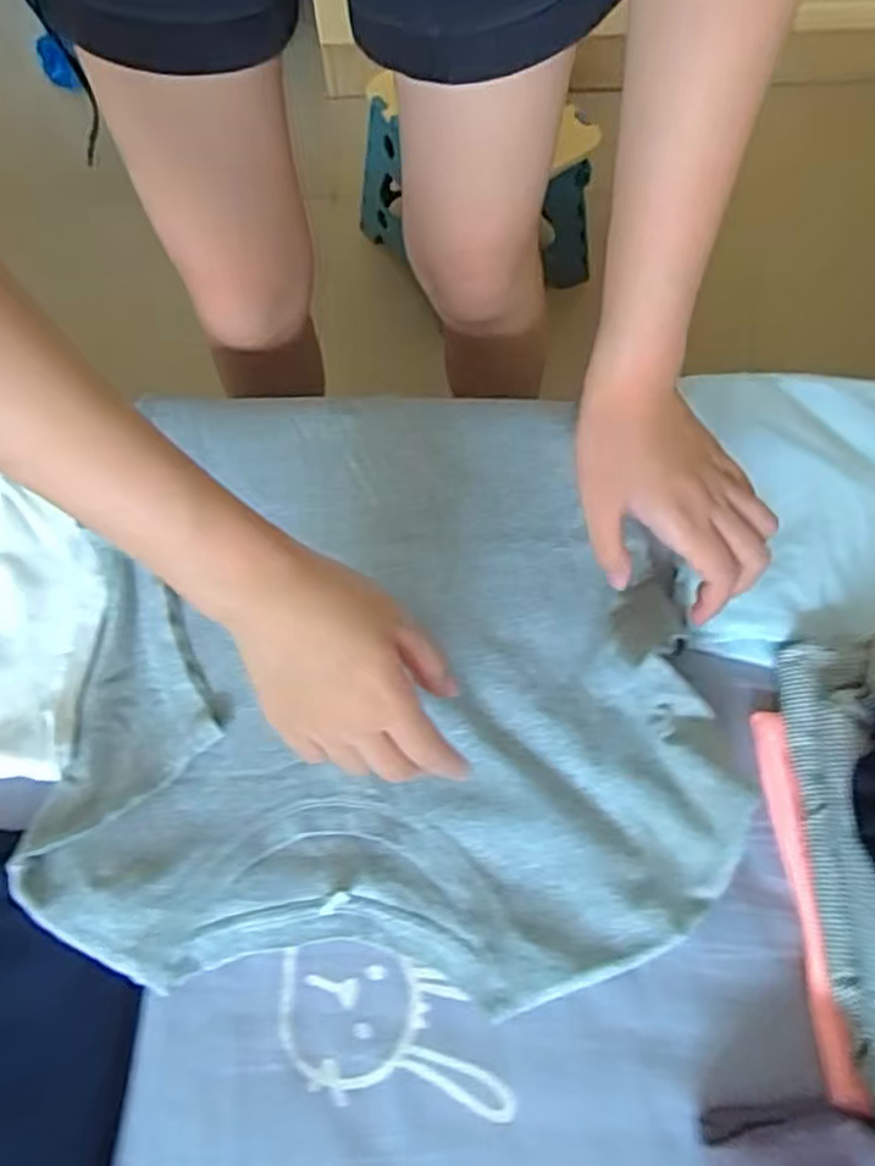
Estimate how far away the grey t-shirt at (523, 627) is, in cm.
45.1
